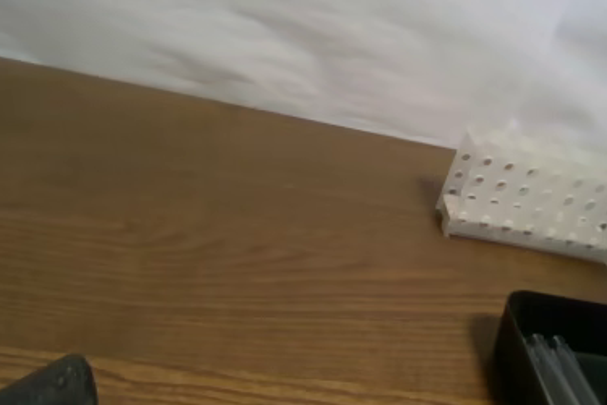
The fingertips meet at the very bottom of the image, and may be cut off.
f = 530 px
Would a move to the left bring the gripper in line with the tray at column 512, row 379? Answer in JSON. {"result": false}
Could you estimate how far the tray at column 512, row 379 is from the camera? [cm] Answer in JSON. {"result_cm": 32.9}
